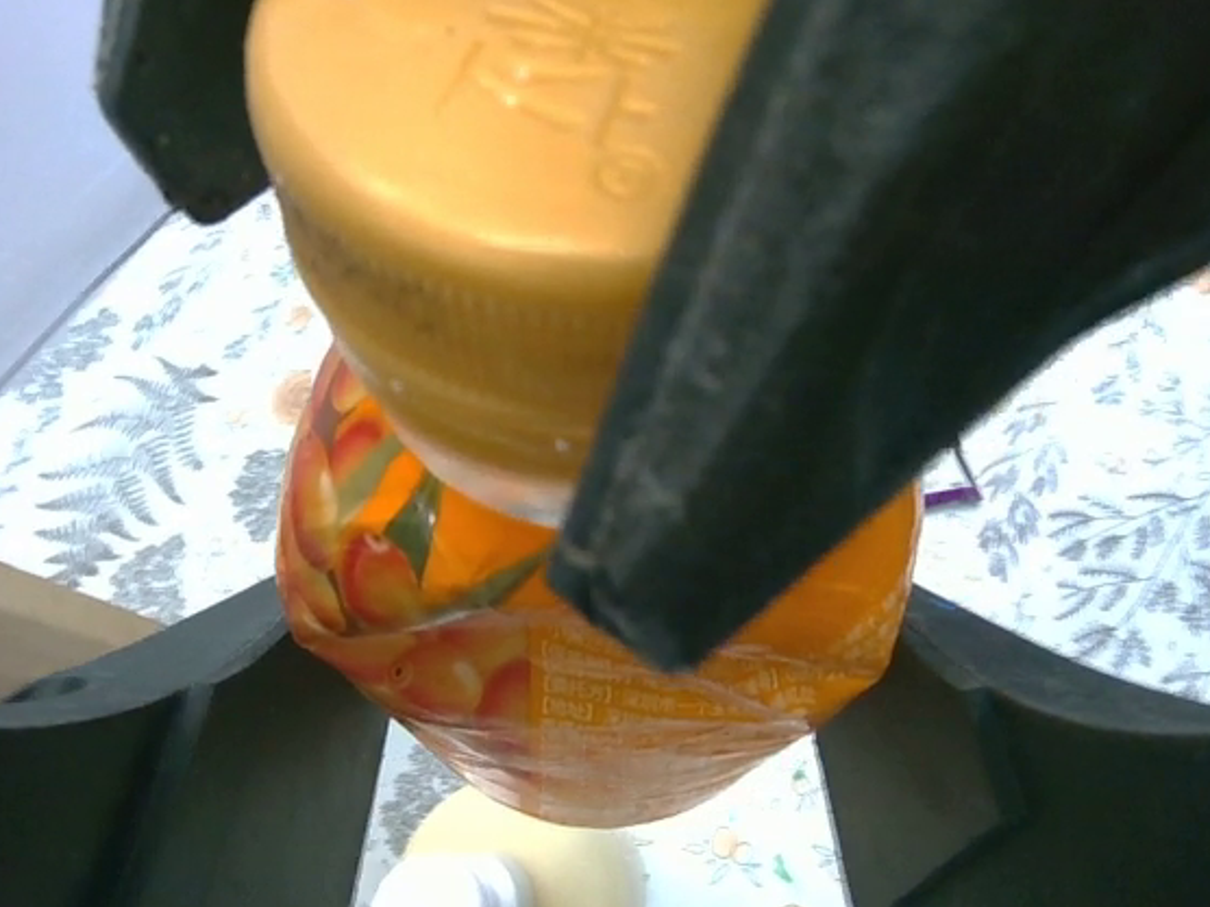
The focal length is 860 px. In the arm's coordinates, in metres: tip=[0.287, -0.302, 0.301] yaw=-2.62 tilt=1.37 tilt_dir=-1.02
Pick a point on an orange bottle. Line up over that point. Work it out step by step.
Orange bottle: at (490, 79)
Going straight down, the gripper lands at: (599, 532)
Gap right in the image ~ 0.011 m (measured in the arm's xy plane; from this camera angle, the point appears left of the landing spot)
Gap up in the image ~ -0.019 m (measured in the arm's xy plane; from this camera angle, the point appears above the landing spot)
Image right, in the arm's axes = (cos(yaw), sin(yaw)) = (cos(-2.62), sin(-2.62)) = (-0.867, -0.498)
Image up, in the arm's axes = (-sin(yaw), cos(yaw)) = (0.498, -0.867)
Move = gap right * image right + gap up * image up = 0.011 * (-0.867, -0.498) + (-0.019) * (0.498, -0.867) = (-0.019, 0.011) m
Target = tip + move = (0.287, -0.302) + (-0.019, 0.011) = (0.268, -0.291) m
Distance to move = sqrt((-0.019)**2 + 0.011**2) = 0.022 m
Lined up before the move (within 0.02 m)? 0.022 >= 0.02, so no
